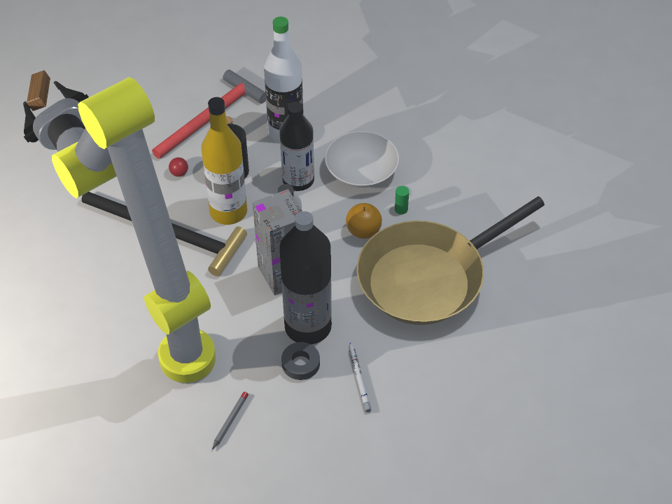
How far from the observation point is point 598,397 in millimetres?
2141

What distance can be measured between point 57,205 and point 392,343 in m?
0.747

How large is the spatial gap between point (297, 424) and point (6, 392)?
52.6 centimetres

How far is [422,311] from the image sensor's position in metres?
2.254

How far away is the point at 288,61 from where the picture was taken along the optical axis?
236.8 centimetres

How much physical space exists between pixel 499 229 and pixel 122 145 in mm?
826

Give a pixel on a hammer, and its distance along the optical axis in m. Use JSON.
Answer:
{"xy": [180, 233], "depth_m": 2.348}

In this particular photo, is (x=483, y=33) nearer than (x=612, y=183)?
No

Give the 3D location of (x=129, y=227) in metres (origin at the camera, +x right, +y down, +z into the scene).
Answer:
(-0.410, -0.049, 2.389)

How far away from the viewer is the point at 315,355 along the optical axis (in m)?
2.176

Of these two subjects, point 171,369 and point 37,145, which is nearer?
point 171,369

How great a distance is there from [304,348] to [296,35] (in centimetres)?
86.8

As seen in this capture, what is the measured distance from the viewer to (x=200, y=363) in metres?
2.147

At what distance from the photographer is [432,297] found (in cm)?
227.5

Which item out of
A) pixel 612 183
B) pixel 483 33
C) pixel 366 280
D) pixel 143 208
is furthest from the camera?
pixel 483 33

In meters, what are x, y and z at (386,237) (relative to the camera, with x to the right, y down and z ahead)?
(0.097, -0.028, 2.331)

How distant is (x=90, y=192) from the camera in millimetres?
2414

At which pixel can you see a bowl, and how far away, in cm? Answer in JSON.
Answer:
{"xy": [362, 159], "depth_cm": 249.5}

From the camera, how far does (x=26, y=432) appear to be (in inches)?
82.71
